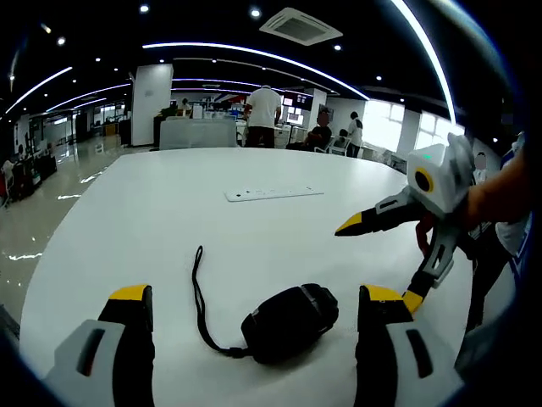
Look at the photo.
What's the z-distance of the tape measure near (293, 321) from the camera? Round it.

11 cm

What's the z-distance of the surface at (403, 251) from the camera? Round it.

31 cm

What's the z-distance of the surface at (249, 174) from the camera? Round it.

59 cm

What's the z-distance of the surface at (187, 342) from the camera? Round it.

13 cm

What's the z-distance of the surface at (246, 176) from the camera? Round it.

57 cm

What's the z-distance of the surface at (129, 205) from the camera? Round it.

32 cm

